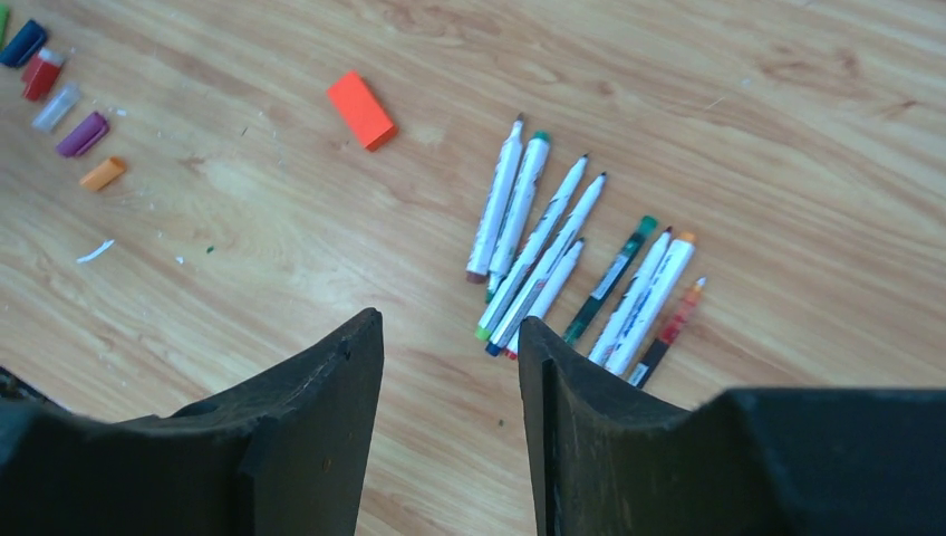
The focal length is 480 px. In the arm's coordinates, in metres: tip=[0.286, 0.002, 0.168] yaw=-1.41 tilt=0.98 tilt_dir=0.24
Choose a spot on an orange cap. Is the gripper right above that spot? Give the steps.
Orange cap: pixel (109, 170)
Where the gripper would land: (489, 318)
Gap right in the picture ≈ -0.278 m
Gap up in the picture ≈ 0.109 m
Picture right, in the arm's axes = (cos(yaw), sin(yaw)) = (cos(-1.41), sin(-1.41)) = (0.160, -0.987)
Picture up, in the arm's axes = (-sin(yaw), cos(yaw)) = (0.987, 0.160)
Move = gap right × picture right + gap up × picture up = -0.278 × (0.160, -0.987) + 0.109 × (0.987, 0.160) = (0.063, 0.292) m
Target = tip + move = (0.286, 0.002) + (0.063, 0.292) = (0.349, 0.294) m
Distance to move = √(0.063² + 0.292²) = 0.299 m
Lined up (within 0.02 m)? 0.299 ≥ 0.02, so no
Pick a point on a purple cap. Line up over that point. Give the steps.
Purple cap: pixel (89, 131)
Where the gripper would land: (489, 318)
Gap right in the picture ≈ -0.297 m
Gap up in the picture ≈ 0.139 m
Picture right, in the arm's axes = (cos(yaw), sin(yaw)) = (cos(-1.41), sin(-1.41)) = (0.160, -0.987)
Picture up, in the arm's axes = (-sin(yaw), cos(yaw)) = (0.987, 0.160)
Move = gap right × picture right + gap up × picture up = -0.297 × (0.160, -0.987) + 0.139 × (0.987, 0.160) = (0.090, 0.315) m
Target = tip + move = (0.286, 0.002) + (0.090, 0.315) = (0.376, 0.317) m
Distance to move = √(0.090² + 0.315²) = 0.328 m
Lined up to begin with (within 0.02 m)? 0.328 ≥ 0.02, so no
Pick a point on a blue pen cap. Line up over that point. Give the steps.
Blue pen cap: pixel (28, 41)
Where the gripper would land: (489, 318)
Gap right in the picture ≈ -0.355 m
Gap up in the picture ≈ 0.215 m
Picture right, in the arm's axes = (cos(yaw), sin(yaw)) = (cos(-1.41), sin(-1.41)) = (0.160, -0.987)
Picture up, in the arm's axes = (-sin(yaw), cos(yaw)) = (0.987, 0.160)
Move = gap right × picture right + gap up × picture up = -0.355 × (0.160, -0.987) + 0.215 × (0.987, 0.160) = (0.155, 0.385) m
Target = tip + move = (0.286, 0.002) + (0.155, 0.385) = (0.441, 0.387) m
Distance to move = √(0.155² + 0.385²) = 0.415 m
Lined up to begin with (within 0.02 m)? 0.415 ≥ 0.02, so no
